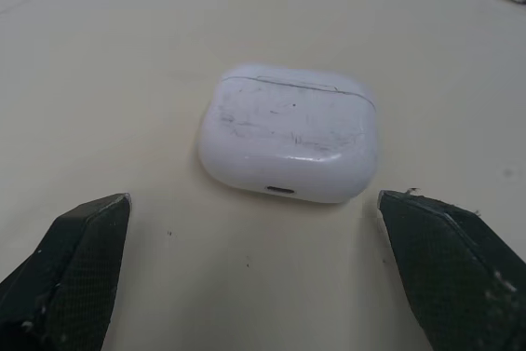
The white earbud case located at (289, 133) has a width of 0.049m.
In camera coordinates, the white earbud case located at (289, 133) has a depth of 0.101m.
